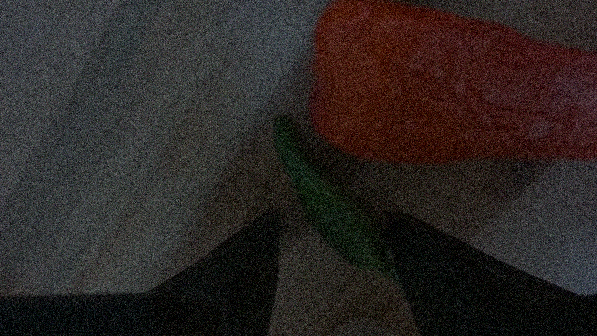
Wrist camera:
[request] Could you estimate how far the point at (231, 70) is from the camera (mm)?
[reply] 99
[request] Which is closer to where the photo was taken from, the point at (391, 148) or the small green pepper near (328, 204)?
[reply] point at (391, 148)
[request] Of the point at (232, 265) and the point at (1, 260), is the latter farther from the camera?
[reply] Yes.
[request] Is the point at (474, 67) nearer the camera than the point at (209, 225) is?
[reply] Yes.
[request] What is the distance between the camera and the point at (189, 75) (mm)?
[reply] 101
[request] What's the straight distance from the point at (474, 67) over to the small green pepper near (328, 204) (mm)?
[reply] 50
